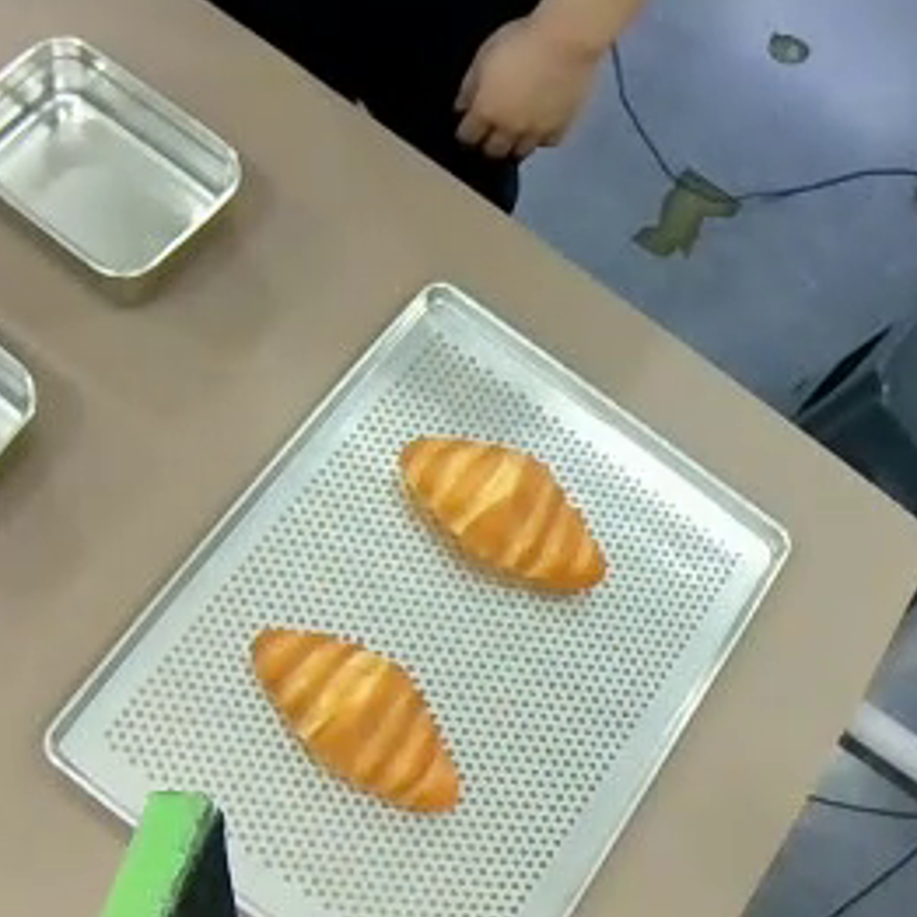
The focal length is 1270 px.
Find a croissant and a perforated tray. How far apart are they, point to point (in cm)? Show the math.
Croissant: at (355, 708), depth: about 69.2 cm
Perforated tray: at (565, 698), depth: about 77.9 cm
Gap across the image: about 11.6 cm
Depth gap = 77.9 - 69.2 = 8.7 cm
Total distance = sqrt(gap across the image^2 + depth gap^2) = sqrt(11.6^2 + 8.7^2) = 14.5 cm
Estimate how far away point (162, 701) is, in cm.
70.5
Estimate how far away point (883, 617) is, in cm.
86.9
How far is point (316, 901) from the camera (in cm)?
68.8
